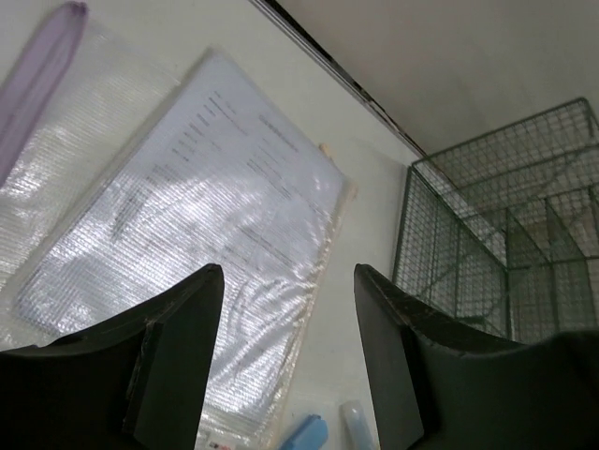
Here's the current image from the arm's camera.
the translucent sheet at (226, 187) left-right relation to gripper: left
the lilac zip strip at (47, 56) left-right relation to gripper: left
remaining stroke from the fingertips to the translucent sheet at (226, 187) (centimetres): 18
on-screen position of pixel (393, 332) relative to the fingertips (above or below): below
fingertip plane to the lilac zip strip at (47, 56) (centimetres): 20
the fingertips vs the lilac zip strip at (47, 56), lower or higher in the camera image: lower
